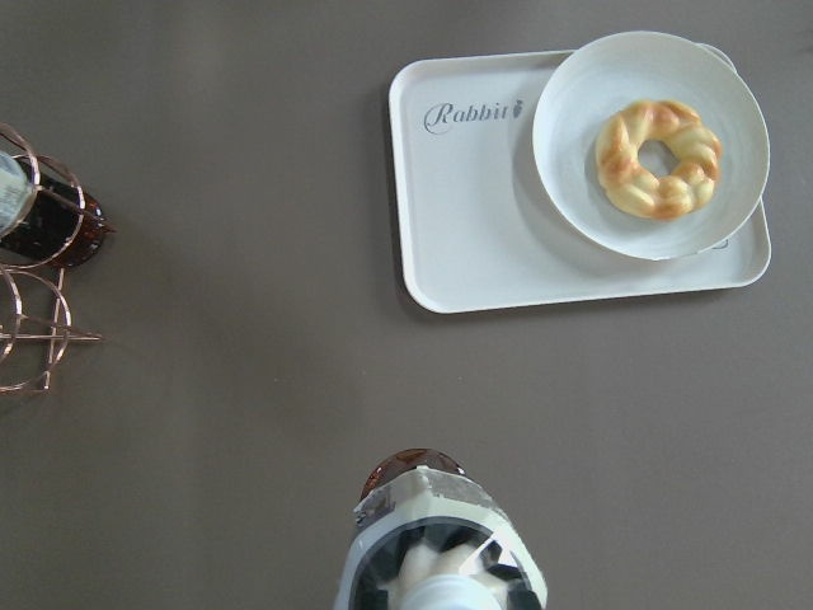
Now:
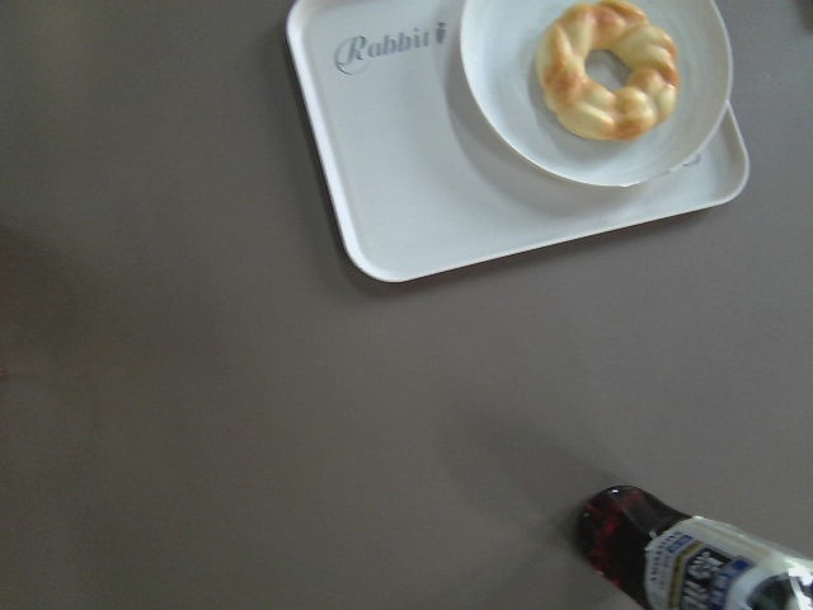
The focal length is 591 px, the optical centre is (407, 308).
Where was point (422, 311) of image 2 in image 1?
[463, 340]
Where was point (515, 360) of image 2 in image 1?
[536, 394]
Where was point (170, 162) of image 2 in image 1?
[277, 185]
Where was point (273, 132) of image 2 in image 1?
[363, 173]
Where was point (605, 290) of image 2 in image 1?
[625, 347]
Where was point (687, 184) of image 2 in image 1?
[713, 267]
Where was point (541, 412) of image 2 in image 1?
[553, 443]
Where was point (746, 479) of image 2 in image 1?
[727, 535]
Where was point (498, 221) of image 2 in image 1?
[540, 274]
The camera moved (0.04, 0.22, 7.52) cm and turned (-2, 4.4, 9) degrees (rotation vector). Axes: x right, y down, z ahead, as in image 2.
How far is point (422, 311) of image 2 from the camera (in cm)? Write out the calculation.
In image 1: (463, 340)
Lens distortion: small
Without the rotation = (463, 340) rotated by (2, -4.4, -9) degrees = (420, 314)
Shift in y = 314 - 311 = 3 px, too small to triangulate
Depth by eye ~ 42.0 cm
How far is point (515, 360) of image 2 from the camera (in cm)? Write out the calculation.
In image 1: (536, 394)
Lens distortion: small
Without the rotation = (536, 394) rotated by (2, -4.4, -9) degrees = (499, 355)
Shift in x = 499 - 515 = -16 px
Pixels from centre = 499 - 407 = 92 px
Depth = (focal length * move right - pixels from centre * move ahead) / shift = (591 * 0.04 - 92 * 7.52) / (-16) = (23.64 - 691.84) / (-16) = -668.2 / (-16) = 41.8 cm
